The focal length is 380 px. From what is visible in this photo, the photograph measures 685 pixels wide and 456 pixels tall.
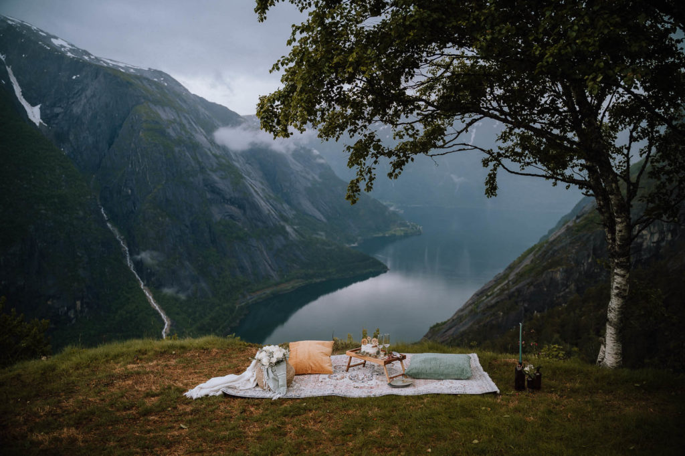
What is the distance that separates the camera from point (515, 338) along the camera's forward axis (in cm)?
3186

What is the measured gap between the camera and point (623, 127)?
11203 mm

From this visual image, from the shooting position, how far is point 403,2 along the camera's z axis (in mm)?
7203

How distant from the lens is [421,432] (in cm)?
725

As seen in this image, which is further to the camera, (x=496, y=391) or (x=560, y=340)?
(x=560, y=340)

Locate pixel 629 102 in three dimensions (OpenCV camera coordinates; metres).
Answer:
(7.86, -3.44, 10.47)

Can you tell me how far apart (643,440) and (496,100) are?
26.1 ft

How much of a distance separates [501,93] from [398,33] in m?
4.11

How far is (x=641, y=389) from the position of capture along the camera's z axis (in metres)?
8.68

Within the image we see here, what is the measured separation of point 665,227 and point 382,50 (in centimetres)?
3285

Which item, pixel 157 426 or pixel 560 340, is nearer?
pixel 157 426

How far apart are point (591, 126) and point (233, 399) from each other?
10944mm

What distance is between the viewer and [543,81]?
9.86 m

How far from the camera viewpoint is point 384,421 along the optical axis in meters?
7.82

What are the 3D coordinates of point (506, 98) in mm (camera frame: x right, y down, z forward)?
(4322, -3420, 10086)

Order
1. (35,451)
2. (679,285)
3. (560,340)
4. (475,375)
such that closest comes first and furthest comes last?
(35,451)
(475,375)
(679,285)
(560,340)

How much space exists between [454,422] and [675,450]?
3439mm

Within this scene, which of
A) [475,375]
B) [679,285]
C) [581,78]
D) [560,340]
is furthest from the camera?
[560,340]

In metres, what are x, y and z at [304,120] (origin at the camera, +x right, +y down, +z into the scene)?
(-0.86, -2.41, 8.52)

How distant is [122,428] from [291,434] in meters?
3.54

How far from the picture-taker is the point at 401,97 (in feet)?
31.7

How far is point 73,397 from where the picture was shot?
9.26 meters

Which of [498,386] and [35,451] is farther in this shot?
[498,386]
